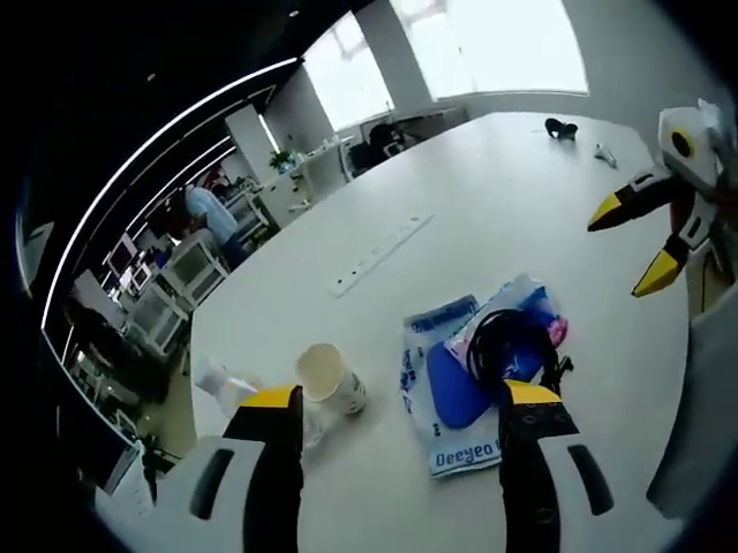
### Of the white paper cup located at (328, 377) and the long white power strip located at (382, 252), which is a longer way from the camera?
long white power strip

### In this picture, how far from the camera is point (507, 92) (cm)? Number only.
154

### How far does the white table located at (496, 206) lie from the point of view of this shot (cm)? Number only.
49

### With point (577, 309) as zero, what's the depth of point (408, 139) (cm)? Number only.
215

